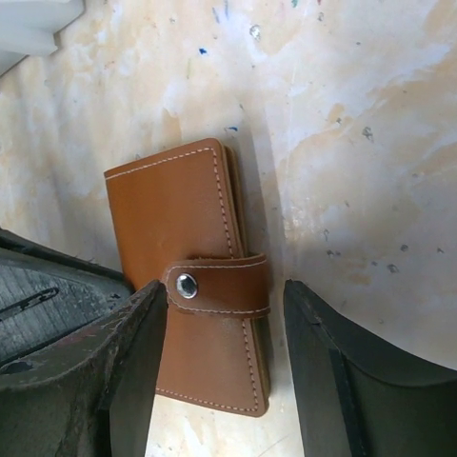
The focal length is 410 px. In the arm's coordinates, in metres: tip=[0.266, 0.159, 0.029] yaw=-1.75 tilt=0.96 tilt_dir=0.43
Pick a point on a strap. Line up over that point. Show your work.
Strap: pixel (230, 285)
Going straight down, the gripper lands at: (231, 286)
Gap right in the image ≈ -0.001 m
Gap up in the image ≈ 0.001 m
Image right, in the arm's axes = (cos(yaw), sin(yaw)) = (cos(-1.75), sin(-1.75)) = (-0.178, -0.984)
Image up, in the arm's axes = (-sin(yaw), cos(yaw)) = (0.984, -0.178)
Move = gap right × image right + gap up × image up = -0.001 × (-0.178, -0.984) + 0.001 × (0.984, -0.178) = (0.001, 0.001) m
Goal = tip + move = (0.266, 0.159) + (0.001, 0.001) = (0.267, 0.160) m
Distance to move = √(0.001² + 0.001²) = 0.001 m
Lined up before the move (within 0.02 m)? 0.001 < 0.02, so yes
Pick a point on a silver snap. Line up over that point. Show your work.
Silver snap: pixel (186, 283)
Going straight down, the gripper lands at: (231, 286)
Gap right in the image ≈ -0.020 m
Gap up in the image ≈ -0.001 m
Image right, in the arm's axes = (cos(yaw), sin(yaw)) = (cos(-1.75), sin(-1.75)) = (-0.178, -0.984)
Image up, in the arm's axes = (-sin(yaw), cos(yaw)) = (0.984, -0.178)
Move = gap right × image right + gap up × image up = -0.020 × (-0.178, -0.984) + (-0.001) × (0.984, -0.178) = (0.003, 0.020) m
Goal = tip + move = (0.266, 0.159) + (0.003, 0.020) = (0.269, 0.179) m
Distance to move = √(0.003² + 0.020²) = 0.02022 m
Lined up before the move (within 0.02 m)? 0.02022 ≥ 0.02, so no
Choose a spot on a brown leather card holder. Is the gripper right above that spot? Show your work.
Brown leather card holder: pixel (174, 190)
Going straight down, the gripper lands at: (231, 286)
Gap right in the image ≈ -0.030 m
Gap up in the image ≈ 0.034 m
Image right, in the arm's axes = (cos(yaw), sin(yaw)) = (cos(-1.75), sin(-1.75)) = (-0.178, -0.984)
Image up, in the arm's axes = (-sin(yaw), cos(yaw)) = (0.984, -0.178)
Move = gap right × image right + gap up × image up = -0.030 × (-0.178, -0.984) + 0.034 × (0.984, -0.178) = (0.039, 0.023) m
Goal = tip + move = (0.266, 0.159) + (0.039, 0.023) = (0.305, 0.182) m
Distance to move = √(0.039² + 0.023²) = 0.045 m
Lined up (within 0.02 m)? 0.045 ≥ 0.02, so no
